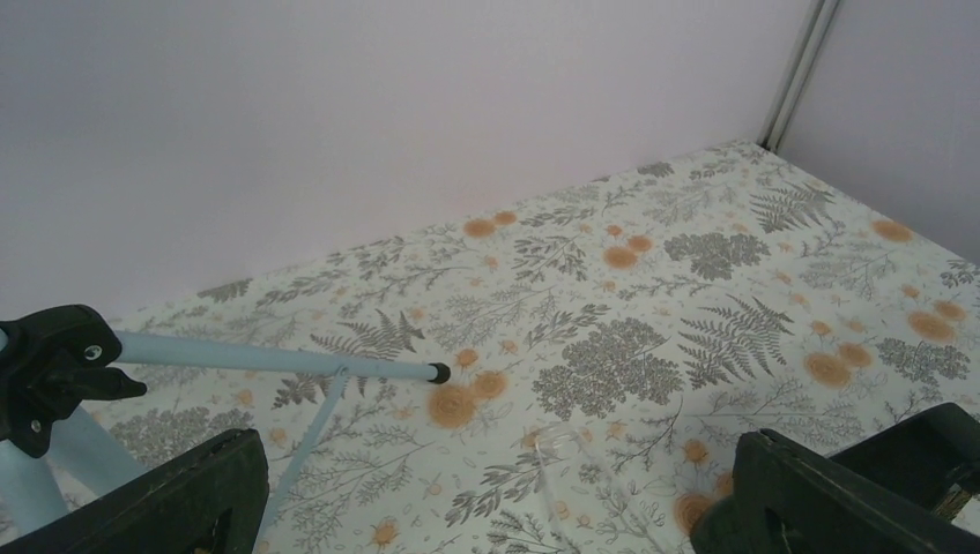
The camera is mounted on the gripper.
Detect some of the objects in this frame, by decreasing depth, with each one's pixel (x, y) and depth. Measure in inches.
1. clear plastic tube: [571, 472], 16.0 in
2. light blue metal stand: [80, 444], 7.9 in
3. black plastic object: [56, 359], 7.0 in

